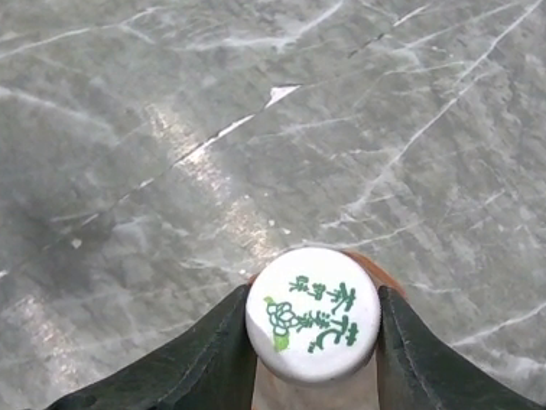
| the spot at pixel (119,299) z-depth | 35.4 cm. |
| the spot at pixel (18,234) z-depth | 37.1 cm. |
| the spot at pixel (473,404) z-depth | 7.0 cm. |
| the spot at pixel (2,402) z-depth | 34.0 cm. |
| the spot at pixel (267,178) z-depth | 37.1 cm. |
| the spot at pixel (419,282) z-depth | 34.3 cm. |
